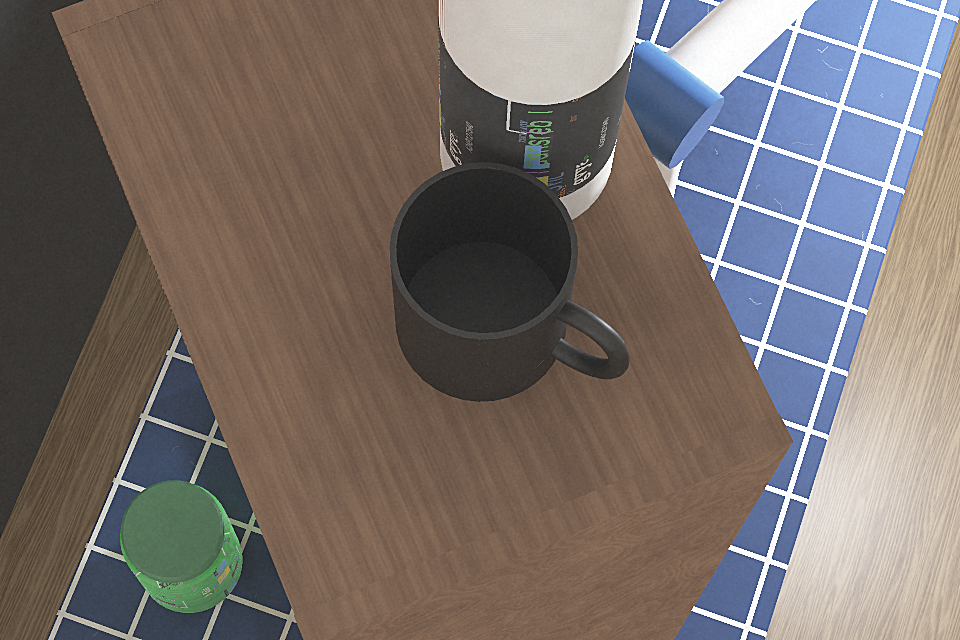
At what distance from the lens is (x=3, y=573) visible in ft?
8.460

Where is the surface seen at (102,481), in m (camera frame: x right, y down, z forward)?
(-0.472, 0.202, 2.617)

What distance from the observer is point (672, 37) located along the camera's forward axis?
71.96 inches

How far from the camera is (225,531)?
1.577 m

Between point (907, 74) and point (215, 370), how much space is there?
3.179ft

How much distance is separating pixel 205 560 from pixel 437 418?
57.9 cm

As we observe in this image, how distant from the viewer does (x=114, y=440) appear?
2.633 meters

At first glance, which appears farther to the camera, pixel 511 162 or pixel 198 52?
pixel 198 52

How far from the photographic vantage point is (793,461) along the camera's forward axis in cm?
171.0

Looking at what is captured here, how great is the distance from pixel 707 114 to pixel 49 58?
44.78 inches

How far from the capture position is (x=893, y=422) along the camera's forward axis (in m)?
2.653

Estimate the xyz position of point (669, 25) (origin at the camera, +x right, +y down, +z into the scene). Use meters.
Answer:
(0.166, -0.258, 1.831)

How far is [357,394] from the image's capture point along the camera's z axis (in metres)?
1.022

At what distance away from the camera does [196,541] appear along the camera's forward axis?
155.7cm

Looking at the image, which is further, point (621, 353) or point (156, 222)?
point (156, 222)

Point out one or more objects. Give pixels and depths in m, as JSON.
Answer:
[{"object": "mug", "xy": [491, 280], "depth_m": 1.037}]

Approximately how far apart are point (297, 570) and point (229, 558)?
0.614 m

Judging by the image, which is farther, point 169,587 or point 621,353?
point 169,587
